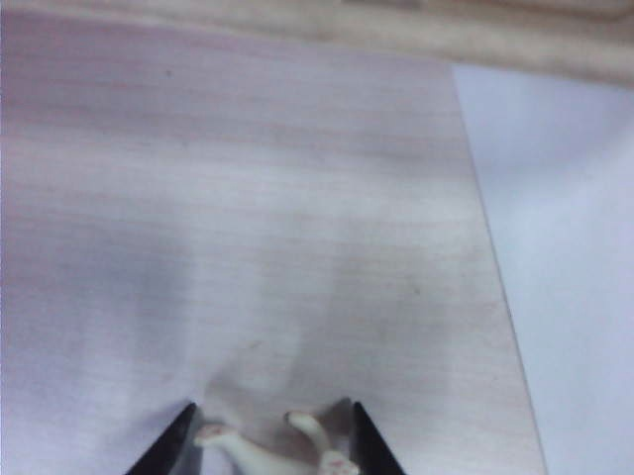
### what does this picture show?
it's a slightly blurry close-up of a pale wood-grain surface, with dark gripper tips and a pale stubby object at the bottom edge.

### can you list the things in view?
a pale wood-grain surface, a wooden edge along the top, a plain bluish-white area on the right, and dark gripper tips with a pale stubby object at the bottom.

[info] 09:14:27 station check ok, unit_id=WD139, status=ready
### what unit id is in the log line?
the unit id is WD139.

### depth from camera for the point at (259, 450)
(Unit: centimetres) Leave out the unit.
10.1

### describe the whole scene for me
the camera is looking at a pale, wood-grained surface with a light wooden edge running across the top and a plain bluish-white area to the right. at the bottom, dark gripper tips sit on either side of a pale object with stubby, rounded ends. the picture is a bit blurry and washed out.

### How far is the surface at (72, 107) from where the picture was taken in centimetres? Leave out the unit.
10.0

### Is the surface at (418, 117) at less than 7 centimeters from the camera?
no

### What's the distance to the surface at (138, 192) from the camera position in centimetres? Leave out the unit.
10.1

